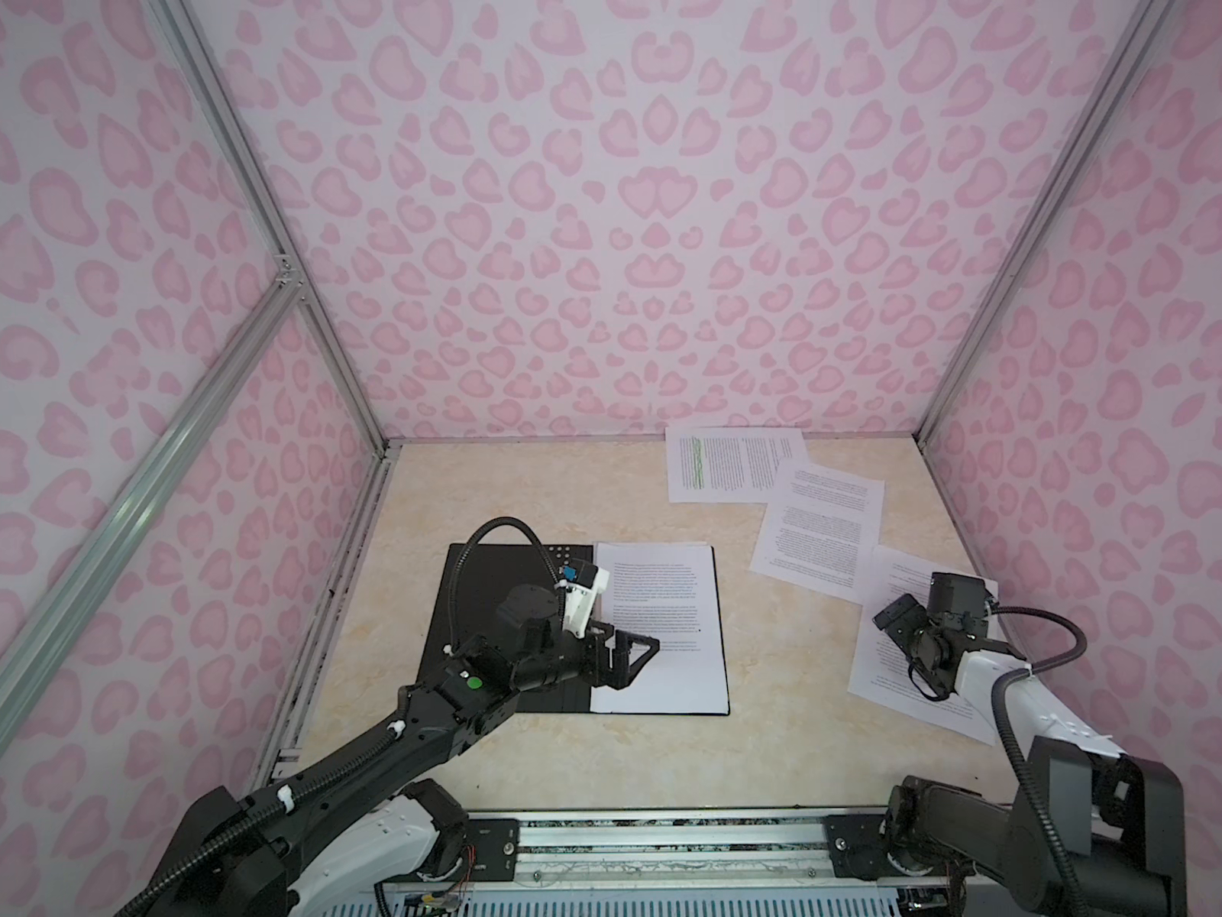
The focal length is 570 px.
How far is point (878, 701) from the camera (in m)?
0.88
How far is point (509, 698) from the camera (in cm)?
60.2
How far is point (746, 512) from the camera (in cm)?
110.8
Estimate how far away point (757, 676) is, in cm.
90.1
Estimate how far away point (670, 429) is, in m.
1.25
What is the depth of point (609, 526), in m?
1.09
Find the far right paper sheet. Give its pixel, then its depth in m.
(815, 511), 1.110 m
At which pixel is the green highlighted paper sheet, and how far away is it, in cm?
(704, 465), 119.0 cm
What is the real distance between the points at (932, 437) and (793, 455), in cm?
31.9
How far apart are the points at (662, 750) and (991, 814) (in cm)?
42.4
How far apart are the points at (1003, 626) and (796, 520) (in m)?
0.39
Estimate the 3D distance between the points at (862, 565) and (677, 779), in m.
0.50
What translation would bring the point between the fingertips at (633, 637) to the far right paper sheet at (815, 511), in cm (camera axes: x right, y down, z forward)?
36.0, -15.8, 33.2
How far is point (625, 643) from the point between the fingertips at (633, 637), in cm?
10.1
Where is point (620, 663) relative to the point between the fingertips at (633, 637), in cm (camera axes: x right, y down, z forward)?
-1.7, 0.4, -10.3
